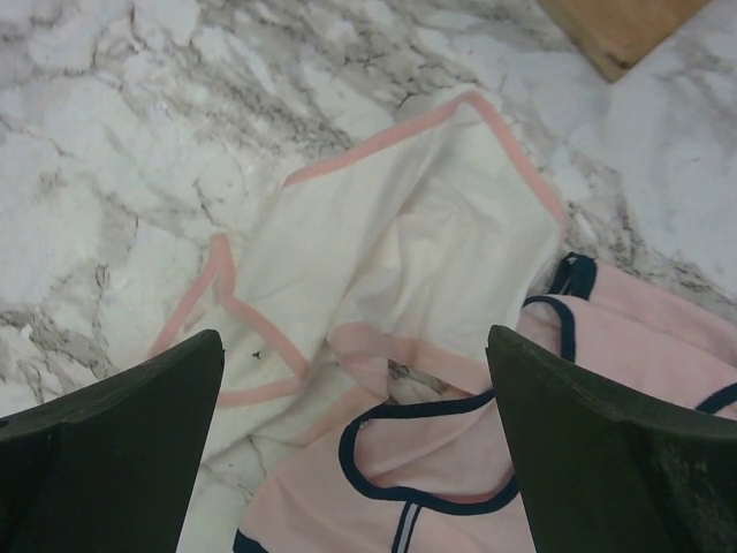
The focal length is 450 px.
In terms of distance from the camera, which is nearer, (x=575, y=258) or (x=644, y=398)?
(x=644, y=398)

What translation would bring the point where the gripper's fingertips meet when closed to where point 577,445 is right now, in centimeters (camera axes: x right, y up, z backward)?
(4.5, -1.2, 6.5)

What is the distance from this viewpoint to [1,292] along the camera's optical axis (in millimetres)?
249

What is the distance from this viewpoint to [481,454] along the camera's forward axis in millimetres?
239

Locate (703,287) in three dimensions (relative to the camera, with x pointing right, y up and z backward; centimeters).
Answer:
(19.5, -0.5, -26.2)

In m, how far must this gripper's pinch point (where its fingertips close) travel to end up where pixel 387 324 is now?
0.10

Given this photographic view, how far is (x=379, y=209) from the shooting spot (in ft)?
0.77

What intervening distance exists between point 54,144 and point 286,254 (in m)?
0.16

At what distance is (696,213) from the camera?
0.870 ft

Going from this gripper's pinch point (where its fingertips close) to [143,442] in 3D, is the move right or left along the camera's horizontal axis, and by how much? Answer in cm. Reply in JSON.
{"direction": "left", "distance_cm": 4.3}

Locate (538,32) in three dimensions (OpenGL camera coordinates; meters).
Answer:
(0.100, 0.148, -0.269)

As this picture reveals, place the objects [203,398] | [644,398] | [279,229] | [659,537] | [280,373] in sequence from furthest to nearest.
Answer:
[280,373]
[279,229]
[203,398]
[644,398]
[659,537]

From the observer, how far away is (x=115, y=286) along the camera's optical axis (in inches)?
9.91

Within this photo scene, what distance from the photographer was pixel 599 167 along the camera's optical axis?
26.5cm

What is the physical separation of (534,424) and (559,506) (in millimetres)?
18

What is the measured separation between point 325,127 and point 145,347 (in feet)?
0.53

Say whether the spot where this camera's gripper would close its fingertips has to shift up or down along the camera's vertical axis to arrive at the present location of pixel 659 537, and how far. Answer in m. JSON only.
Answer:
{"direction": "down", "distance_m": 0.018}

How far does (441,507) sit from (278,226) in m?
0.17

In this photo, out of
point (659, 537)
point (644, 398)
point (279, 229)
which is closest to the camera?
point (659, 537)

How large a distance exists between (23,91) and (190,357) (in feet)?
0.79

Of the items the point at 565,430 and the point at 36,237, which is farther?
the point at 36,237

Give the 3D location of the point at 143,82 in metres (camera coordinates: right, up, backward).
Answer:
(-0.132, 0.114, -0.259)

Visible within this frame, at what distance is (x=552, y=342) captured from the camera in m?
0.25

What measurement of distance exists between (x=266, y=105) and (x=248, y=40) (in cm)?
4.1

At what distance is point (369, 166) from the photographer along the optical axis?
0.23 m

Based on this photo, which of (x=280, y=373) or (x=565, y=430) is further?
(x=280, y=373)

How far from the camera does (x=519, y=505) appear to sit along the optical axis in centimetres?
23.7
